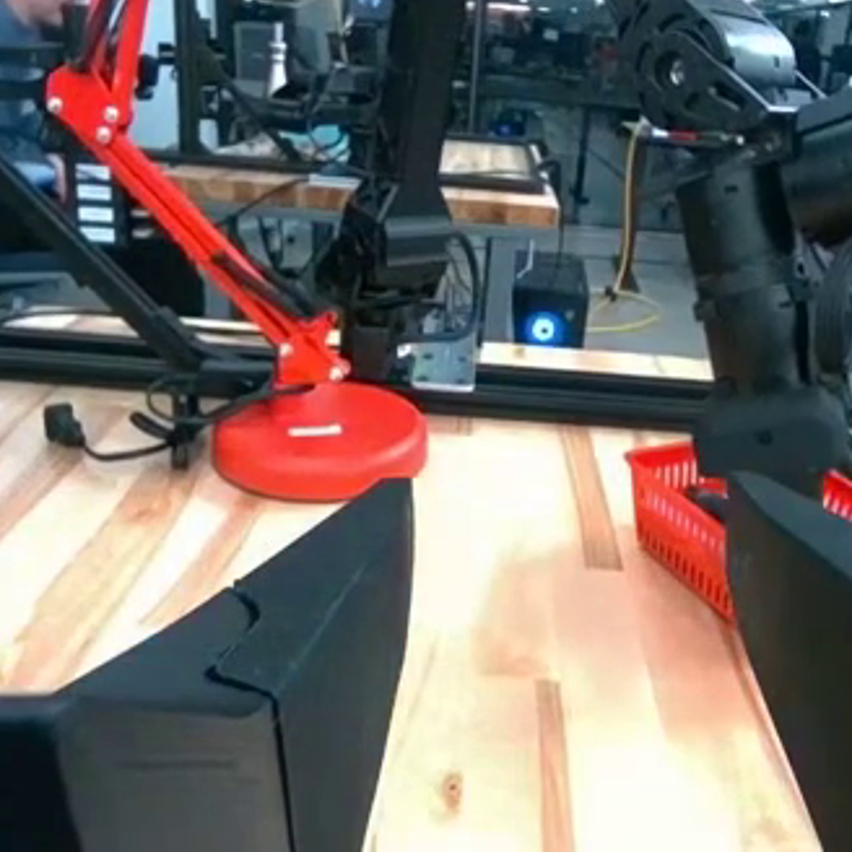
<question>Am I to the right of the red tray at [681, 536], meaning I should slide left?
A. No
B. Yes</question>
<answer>A</answer>
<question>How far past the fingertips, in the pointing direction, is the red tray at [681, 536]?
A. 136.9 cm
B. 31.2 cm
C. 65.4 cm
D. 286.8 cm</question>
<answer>B</answer>
